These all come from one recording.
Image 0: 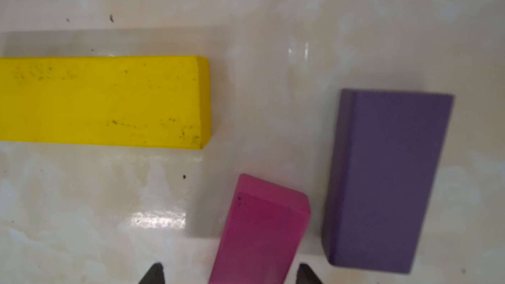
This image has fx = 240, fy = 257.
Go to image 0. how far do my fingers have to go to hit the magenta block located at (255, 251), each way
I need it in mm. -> 7 mm to the right; 13 mm up; 3 mm forward.
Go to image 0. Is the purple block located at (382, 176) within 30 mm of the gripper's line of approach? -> No.
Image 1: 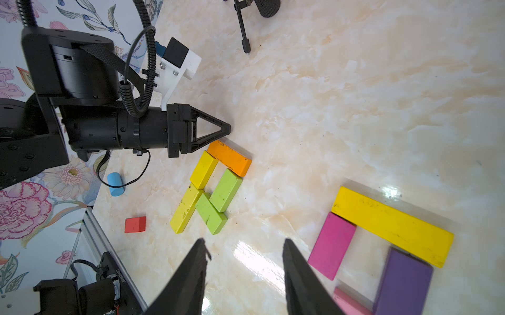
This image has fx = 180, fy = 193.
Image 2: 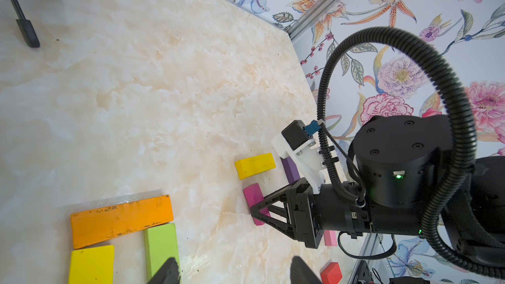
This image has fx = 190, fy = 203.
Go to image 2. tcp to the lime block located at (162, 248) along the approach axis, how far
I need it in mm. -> 74 mm.
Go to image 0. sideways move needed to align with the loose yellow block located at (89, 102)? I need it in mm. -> 56 mm to the left.
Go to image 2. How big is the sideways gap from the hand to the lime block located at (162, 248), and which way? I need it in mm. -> 77 mm to the left.
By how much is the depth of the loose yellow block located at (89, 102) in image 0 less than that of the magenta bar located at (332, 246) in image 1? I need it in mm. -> 103 mm.
